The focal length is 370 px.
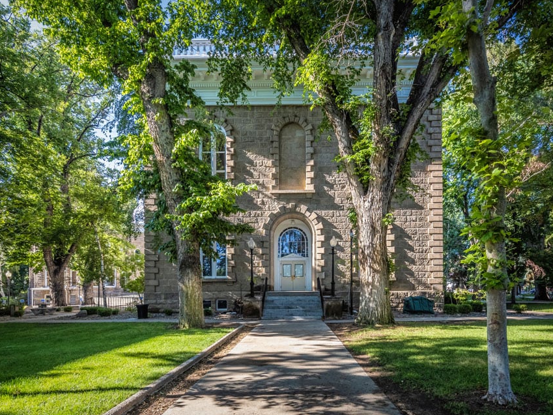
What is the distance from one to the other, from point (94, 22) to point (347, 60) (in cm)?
797

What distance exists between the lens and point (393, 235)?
17826mm

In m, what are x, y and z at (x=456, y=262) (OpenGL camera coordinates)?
(16.43, -5.04, -32.65)

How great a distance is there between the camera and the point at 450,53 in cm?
955

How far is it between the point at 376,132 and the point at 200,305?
790 cm

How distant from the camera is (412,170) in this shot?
1816 centimetres

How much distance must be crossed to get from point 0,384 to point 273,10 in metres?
11.8

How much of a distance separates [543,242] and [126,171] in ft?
99.1

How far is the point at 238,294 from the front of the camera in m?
17.7

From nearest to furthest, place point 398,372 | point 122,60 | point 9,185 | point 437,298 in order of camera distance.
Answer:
point 398,372 → point 122,60 → point 9,185 → point 437,298

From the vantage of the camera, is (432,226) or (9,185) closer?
(9,185)

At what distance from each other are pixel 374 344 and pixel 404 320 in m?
6.30

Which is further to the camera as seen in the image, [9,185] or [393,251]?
[393,251]

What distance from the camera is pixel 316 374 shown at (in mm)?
6468

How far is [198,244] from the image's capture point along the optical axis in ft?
39.4

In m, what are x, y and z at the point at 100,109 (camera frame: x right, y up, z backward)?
(-11.31, 6.30, -24.24)

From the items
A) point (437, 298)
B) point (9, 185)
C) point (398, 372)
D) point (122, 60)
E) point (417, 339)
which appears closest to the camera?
point (398, 372)

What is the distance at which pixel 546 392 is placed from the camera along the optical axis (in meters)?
4.75

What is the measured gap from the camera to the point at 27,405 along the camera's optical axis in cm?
469

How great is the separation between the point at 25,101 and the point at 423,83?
15728 millimetres

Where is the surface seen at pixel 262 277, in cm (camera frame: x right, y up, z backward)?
(-64, -342, -1778)

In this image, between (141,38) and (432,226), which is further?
(432,226)

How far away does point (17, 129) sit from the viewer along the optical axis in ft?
53.1
